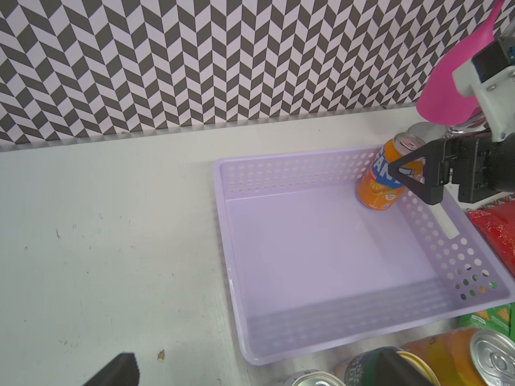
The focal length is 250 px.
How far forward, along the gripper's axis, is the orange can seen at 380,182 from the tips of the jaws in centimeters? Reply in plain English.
31.7 cm forward.
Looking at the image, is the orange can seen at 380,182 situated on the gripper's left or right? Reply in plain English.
Pretty sure it's right.
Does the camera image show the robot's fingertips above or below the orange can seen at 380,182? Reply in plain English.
In the camera image, the robot's fingertips are below the orange can seen at 380,182.
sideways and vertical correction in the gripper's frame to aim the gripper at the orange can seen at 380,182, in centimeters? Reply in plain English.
You'd move 21.6 cm right and 4.7 cm down.
